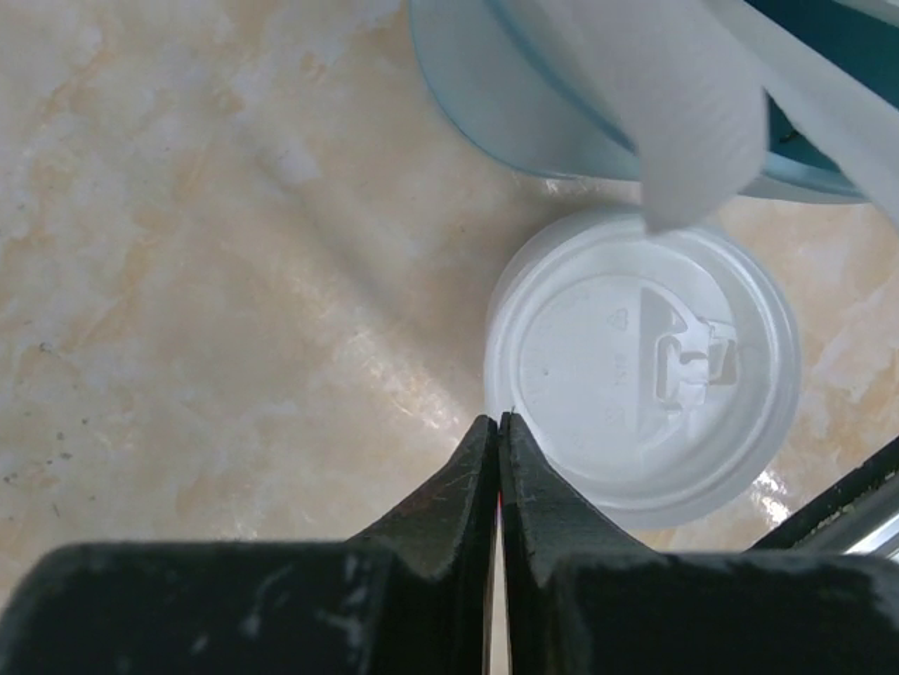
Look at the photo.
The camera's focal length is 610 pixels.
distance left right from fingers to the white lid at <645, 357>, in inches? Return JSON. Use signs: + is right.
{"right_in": 1.8}
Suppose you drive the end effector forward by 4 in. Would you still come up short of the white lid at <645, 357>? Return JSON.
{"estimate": false}
